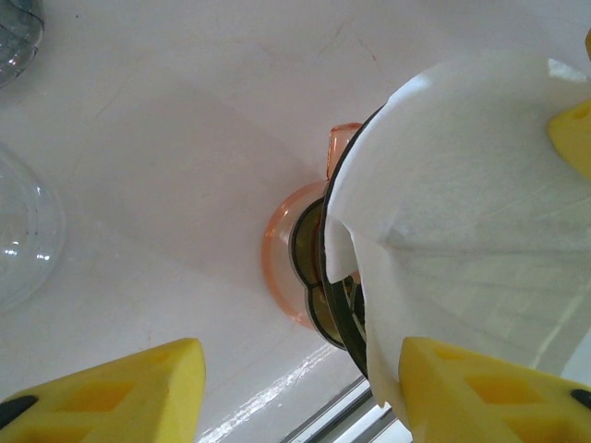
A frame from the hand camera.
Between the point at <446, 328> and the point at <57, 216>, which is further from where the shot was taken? the point at <57, 216>
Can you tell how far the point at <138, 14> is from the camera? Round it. 25 cm
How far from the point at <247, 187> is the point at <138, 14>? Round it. 14 cm
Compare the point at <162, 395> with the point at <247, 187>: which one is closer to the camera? the point at <162, 395>
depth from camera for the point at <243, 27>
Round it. 27 cm
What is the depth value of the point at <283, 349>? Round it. 25 cm
